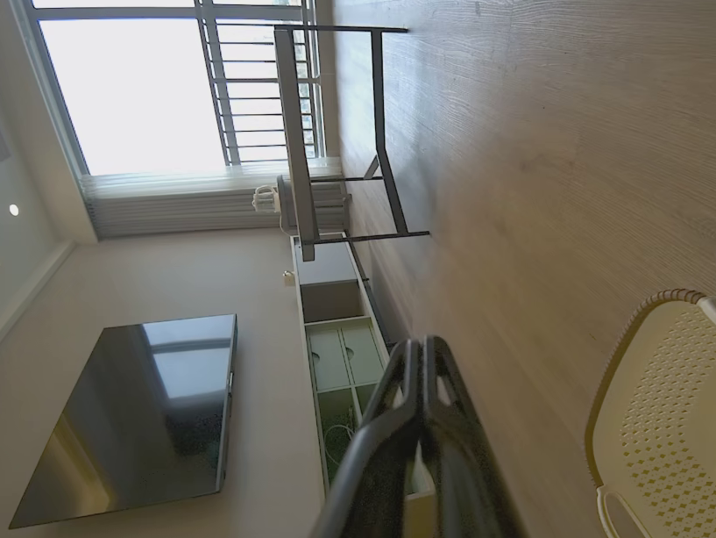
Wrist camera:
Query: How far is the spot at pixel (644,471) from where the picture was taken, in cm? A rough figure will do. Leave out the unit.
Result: 45
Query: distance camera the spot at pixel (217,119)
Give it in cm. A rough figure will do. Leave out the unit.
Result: 358
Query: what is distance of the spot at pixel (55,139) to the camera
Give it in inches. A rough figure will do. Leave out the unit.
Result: 129
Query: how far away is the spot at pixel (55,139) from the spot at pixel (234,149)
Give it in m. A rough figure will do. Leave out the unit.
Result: 1.18
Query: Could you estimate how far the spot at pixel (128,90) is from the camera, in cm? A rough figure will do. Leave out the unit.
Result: 343
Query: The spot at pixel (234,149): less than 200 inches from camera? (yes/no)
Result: Yes.
